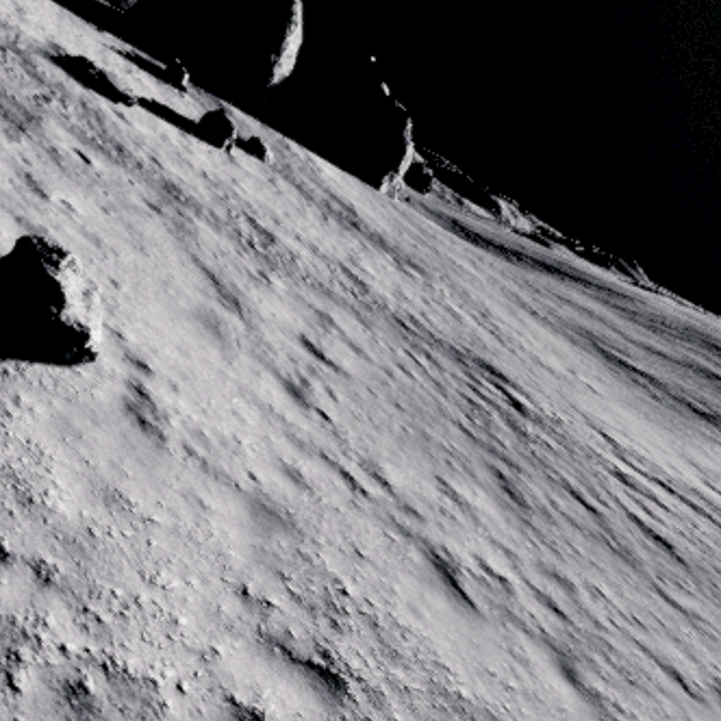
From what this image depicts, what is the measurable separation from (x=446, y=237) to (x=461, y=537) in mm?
43353

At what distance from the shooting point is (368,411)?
1240 cm

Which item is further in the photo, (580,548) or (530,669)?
(580,548)

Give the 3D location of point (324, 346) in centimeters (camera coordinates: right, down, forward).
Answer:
(-69, -21, 1444)

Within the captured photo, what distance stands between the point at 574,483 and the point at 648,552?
2.36 metres

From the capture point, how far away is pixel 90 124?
18.9 meters

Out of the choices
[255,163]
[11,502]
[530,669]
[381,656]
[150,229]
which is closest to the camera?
[11,502]

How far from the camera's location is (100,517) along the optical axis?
6065 millimetres

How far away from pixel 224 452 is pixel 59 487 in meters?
2.39

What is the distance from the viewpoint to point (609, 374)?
3479 cm

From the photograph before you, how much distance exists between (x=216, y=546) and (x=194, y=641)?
132cm

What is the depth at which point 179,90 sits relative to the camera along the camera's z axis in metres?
33.6

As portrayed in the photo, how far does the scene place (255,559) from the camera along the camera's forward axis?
22.2 feet

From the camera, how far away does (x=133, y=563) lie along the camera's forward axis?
19.0 ft

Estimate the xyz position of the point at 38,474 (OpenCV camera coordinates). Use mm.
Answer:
(-2766, 1020, 6120)

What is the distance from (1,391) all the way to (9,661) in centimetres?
320

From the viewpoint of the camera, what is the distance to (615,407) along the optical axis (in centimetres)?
2814

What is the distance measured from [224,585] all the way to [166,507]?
104 cm

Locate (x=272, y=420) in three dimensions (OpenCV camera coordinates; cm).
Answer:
(-121, 89, 988)

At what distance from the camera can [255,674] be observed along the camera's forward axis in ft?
17.7

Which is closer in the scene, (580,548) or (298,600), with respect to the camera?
(298,600)

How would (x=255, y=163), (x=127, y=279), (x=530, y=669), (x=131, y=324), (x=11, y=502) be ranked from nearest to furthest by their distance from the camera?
(x=11, y=502) → (x=530, y=669) → (x=131, y=324) → (x=127, y=279) → (x=255, y=163)
